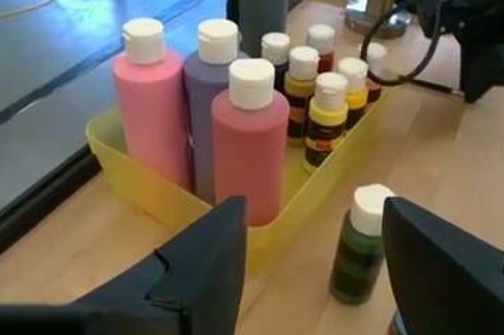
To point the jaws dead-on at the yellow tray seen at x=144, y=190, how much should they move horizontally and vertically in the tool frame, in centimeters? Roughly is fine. 11 cm left, then 11 cm down
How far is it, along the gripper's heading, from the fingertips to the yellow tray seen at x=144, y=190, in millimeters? 238 mm
